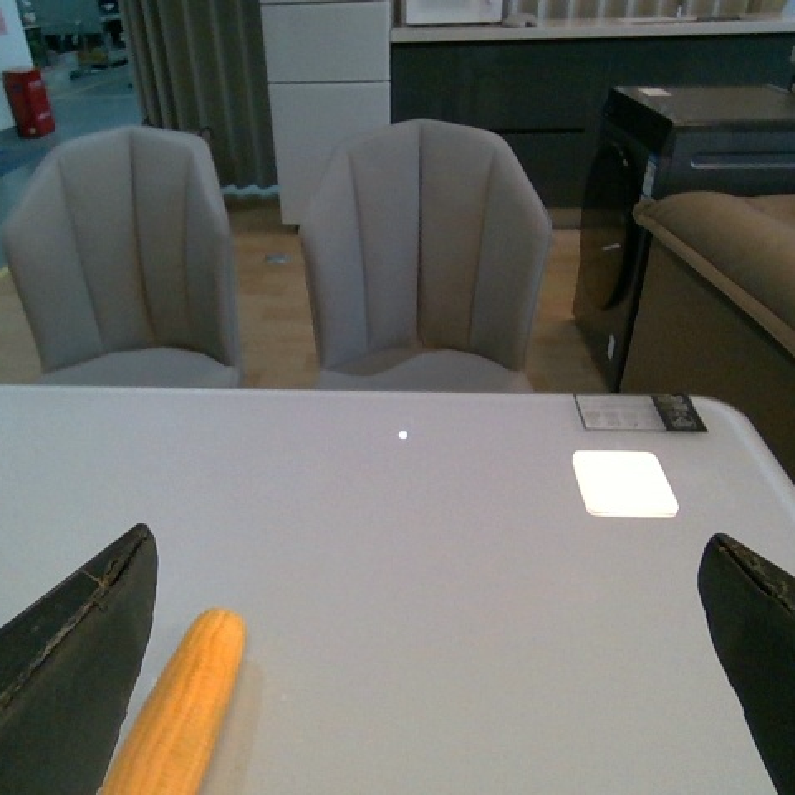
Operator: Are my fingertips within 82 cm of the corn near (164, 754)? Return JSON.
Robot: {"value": true}
